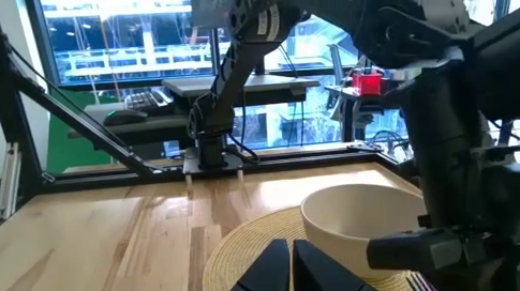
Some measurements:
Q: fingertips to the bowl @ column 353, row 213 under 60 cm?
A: yes
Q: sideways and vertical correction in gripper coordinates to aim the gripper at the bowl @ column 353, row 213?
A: 10.2 cm right, 11.5 cm down
